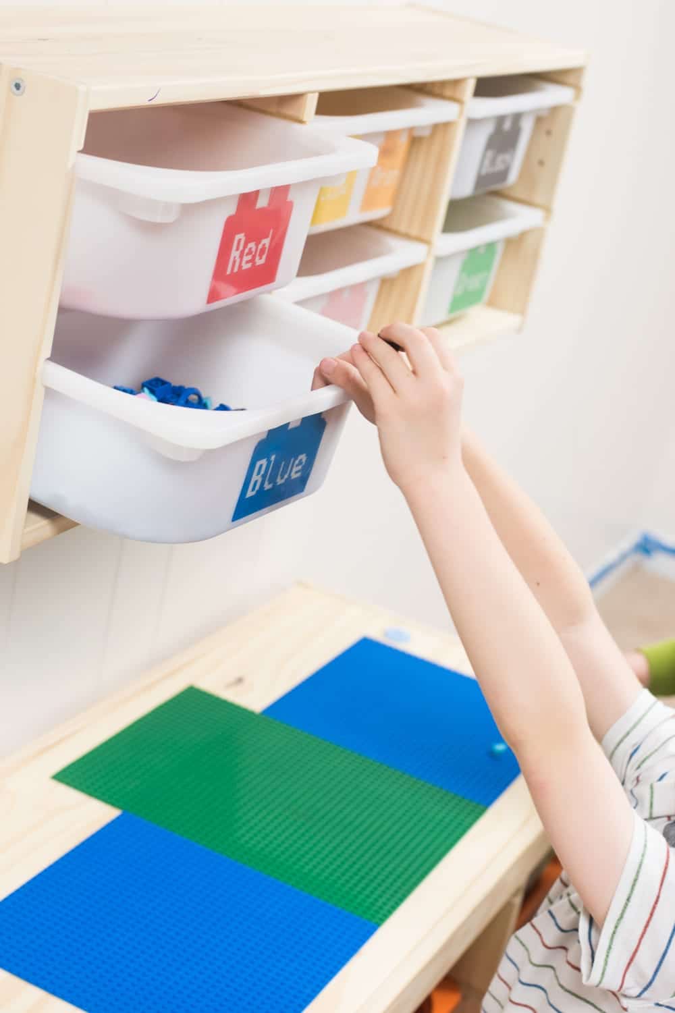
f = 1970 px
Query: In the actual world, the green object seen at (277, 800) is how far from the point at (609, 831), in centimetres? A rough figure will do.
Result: Best guess: 28 centimetres.
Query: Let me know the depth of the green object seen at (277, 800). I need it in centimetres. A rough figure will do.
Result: Around 125 centimetres.
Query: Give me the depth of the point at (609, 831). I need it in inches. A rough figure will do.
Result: Its depth is about 41 inches.
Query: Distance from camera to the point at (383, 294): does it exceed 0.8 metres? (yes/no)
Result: yes
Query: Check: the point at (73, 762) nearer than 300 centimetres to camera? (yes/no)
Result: yes
